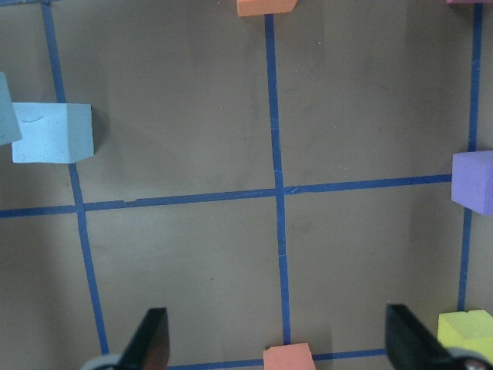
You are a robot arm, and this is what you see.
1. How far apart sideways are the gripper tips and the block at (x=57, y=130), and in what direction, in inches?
8.0 inches to the left
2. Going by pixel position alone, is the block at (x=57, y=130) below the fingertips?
No
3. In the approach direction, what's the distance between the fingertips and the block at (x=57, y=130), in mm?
Approximately 207 millimeters
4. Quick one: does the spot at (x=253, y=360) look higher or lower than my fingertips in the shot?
Lower
